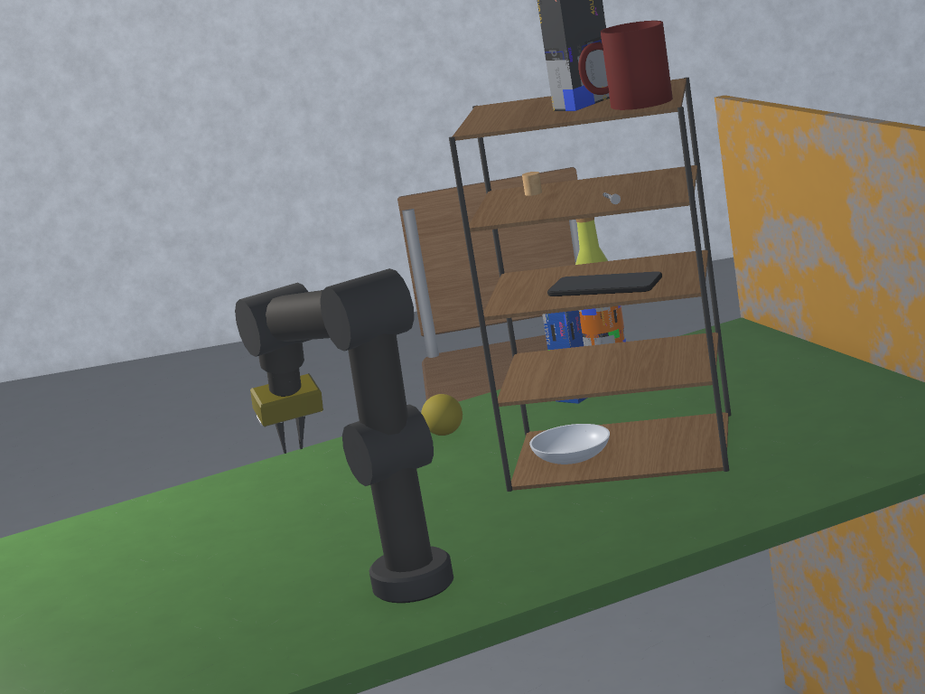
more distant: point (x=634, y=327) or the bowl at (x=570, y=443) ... Point (x=634, y=327)
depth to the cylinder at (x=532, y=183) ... 269 centimeters
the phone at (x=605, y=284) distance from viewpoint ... 263 centimeters
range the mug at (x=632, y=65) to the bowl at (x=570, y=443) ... 61 centimeters
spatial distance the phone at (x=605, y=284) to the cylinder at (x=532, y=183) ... 19 centimeters
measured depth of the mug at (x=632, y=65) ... 248 centimeters
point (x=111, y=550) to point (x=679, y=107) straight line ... 105 centimeters
